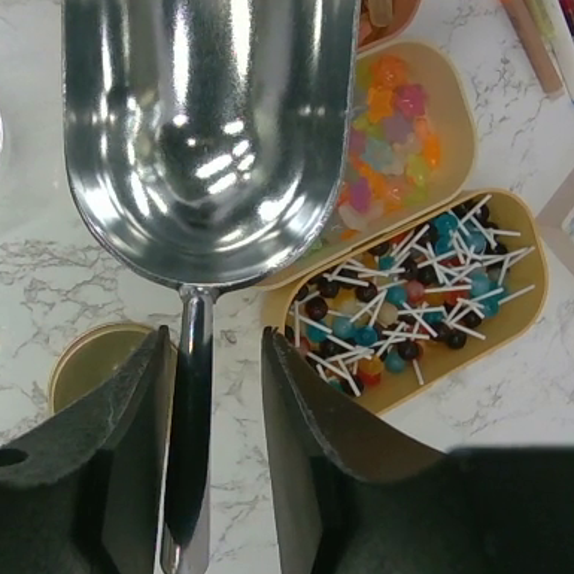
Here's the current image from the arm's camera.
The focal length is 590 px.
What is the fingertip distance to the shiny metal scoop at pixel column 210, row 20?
77 millimeters.
